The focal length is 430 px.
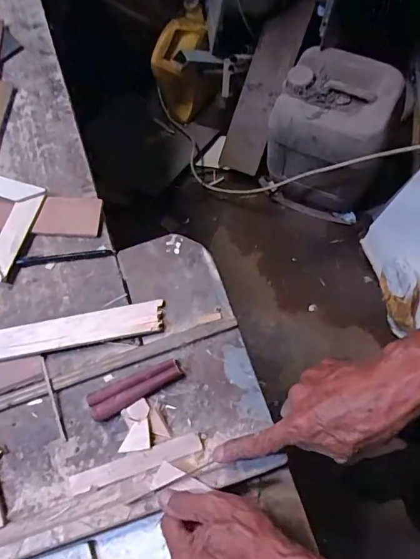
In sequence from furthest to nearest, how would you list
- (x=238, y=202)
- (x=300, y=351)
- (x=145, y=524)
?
(x=238, y=202)
(x=300, y=351)
(x=145, y=524)

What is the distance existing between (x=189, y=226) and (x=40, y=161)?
0.802 m

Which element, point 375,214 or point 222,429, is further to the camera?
point 375,214

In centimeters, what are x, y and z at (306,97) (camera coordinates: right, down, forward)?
(22.5, -42.6, 100.6)

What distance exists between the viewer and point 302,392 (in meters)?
0.361

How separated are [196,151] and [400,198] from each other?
2.030 ft

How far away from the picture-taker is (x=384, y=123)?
96.1cm

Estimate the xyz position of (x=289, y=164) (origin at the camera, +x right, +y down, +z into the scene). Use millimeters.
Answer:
(214, -312, 1170)

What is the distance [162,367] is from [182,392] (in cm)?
3.5

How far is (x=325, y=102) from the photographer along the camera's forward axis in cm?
100.1

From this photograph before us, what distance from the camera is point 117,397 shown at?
44.6 cm

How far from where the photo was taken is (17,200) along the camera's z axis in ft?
1.790

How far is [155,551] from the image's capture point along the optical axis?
1.360ft

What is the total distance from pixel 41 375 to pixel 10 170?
0.948ft

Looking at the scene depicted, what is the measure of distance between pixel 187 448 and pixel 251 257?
89.7 cm

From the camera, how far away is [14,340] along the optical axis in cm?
49.1

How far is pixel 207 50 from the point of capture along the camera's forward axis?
1.205 meters

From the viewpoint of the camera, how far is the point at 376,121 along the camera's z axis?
967mm

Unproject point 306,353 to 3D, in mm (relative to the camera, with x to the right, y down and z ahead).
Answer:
(267, 205, 1193)

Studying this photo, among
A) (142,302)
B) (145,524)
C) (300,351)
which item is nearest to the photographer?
(145,524)

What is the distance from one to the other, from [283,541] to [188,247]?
12.65 inches

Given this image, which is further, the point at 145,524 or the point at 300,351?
the point at 300,351

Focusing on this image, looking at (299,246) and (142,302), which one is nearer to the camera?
(142,302)
